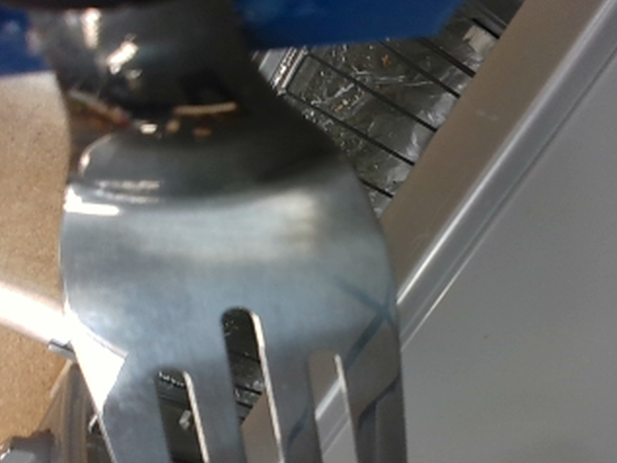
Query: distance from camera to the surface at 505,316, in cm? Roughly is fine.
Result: 17 centimetres
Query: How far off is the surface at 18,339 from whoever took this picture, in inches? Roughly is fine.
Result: 17 inches
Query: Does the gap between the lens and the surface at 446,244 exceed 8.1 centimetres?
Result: yep
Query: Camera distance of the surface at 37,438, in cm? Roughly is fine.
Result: 33 centimetres
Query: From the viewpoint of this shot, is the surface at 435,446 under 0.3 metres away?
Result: yep
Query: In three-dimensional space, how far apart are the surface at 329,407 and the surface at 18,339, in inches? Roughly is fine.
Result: 13 inches
